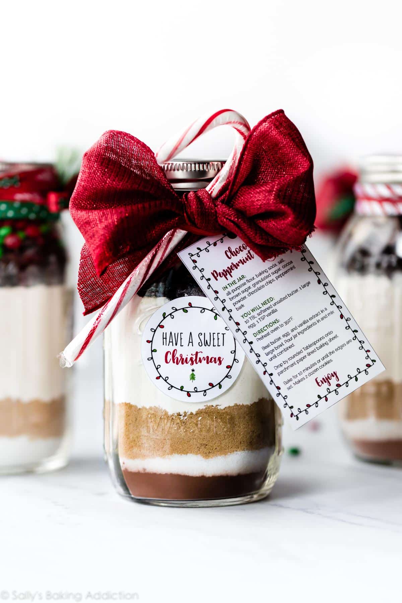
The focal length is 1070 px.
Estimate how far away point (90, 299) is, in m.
0.555
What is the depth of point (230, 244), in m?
0.537
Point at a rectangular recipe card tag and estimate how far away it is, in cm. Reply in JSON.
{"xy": [286, 323], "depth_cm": 53.7}
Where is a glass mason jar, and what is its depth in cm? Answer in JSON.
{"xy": [186, 404], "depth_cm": 53.5}
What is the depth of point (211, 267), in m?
0.531
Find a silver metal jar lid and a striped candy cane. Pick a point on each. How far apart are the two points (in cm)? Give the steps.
Silver metal jar lid: at (192, 172), depth ≈ 54.0 cm
Striped candy cane: at (168, 238), depth ≈ 53.3 cm
Offset across the image ≈ 3.5 cm
Depth offset = 54.0 − 53.3 = 0.7 cm
Straight-line distance = √(offset across the image² + depth offset²) = √(3.5² + 0.7²) = 3.6 cm
